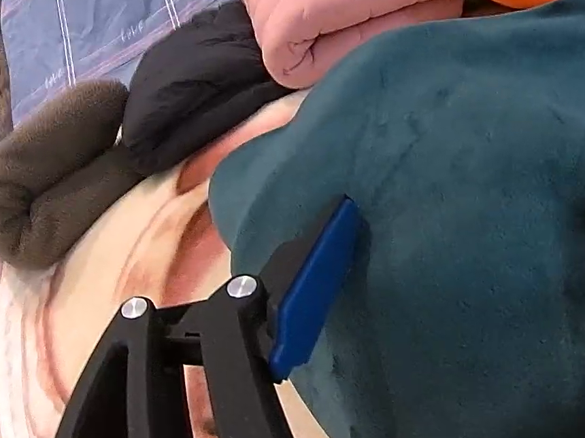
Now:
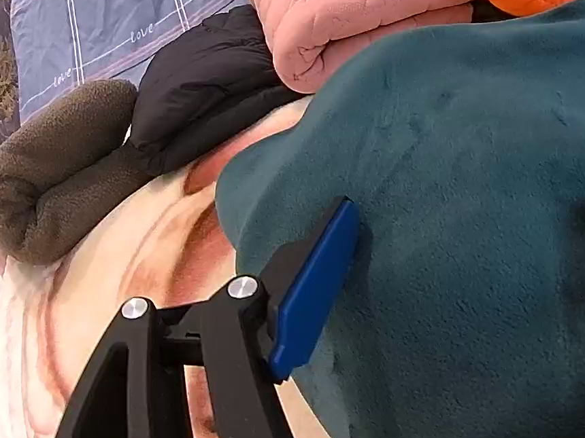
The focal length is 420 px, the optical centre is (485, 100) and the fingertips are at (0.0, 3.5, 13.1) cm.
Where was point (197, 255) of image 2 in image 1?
[191, 255]
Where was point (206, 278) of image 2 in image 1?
[201, 278]
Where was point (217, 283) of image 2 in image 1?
[215, 282]
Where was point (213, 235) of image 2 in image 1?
[206, 235]
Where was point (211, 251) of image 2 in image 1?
[205, 251]
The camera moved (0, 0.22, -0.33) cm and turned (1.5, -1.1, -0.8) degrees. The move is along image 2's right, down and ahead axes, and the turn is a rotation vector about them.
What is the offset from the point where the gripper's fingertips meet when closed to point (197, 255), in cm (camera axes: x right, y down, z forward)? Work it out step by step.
Same point in image 1: (191, 255)
Lens distortion: too large to triangulate
Depth by eye ≈ 24.6 cm
Right of the camera ≈ -21.7 cm
Down from the camera ≈ 11.8 cm
From the fingertips = (right, down, depth) - fingertips = (-21.7, 11.8, 24.6) - (0.0, 3.5, 13.1) = (-21.7, 8.3, 11.5) cm
Between the fingers? no
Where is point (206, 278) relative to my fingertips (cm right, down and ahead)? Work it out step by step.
Same point in image 1: (201, 278)
Lens distortion: too large to triangulate
Depth by eye ≈ 23.1 cm
Right of the camera ≈ -19.9 cm
Down from the camera ≈ 12.7 cm
From the fingertips = (right, down, depth) - fingertips = (-19.9, 12.7, 23.1) - (0.0, 3.5, 13.1) = (-19.9, 9.2, 10.0) cm
Between the fingers? no
